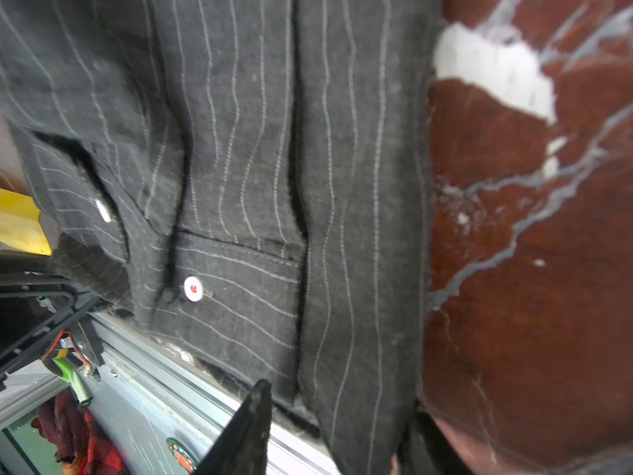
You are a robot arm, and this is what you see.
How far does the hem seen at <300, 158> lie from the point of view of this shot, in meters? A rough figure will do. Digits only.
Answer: 0.08
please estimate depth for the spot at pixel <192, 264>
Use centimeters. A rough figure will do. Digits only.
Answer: 12
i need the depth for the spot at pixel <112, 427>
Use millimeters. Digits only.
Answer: 510
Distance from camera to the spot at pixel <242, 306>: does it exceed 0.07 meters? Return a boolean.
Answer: true
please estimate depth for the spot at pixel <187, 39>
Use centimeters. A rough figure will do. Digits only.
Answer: 8
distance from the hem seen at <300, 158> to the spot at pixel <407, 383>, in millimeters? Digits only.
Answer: 64
